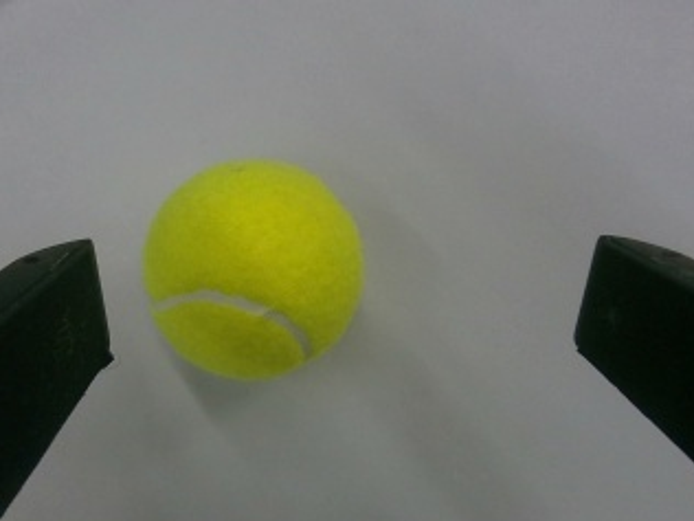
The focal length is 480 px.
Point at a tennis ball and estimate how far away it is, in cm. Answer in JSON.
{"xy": [253, 247], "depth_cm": 11.9}
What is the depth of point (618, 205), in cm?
18.5
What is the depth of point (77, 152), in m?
0.199
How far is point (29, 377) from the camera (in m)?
0.068
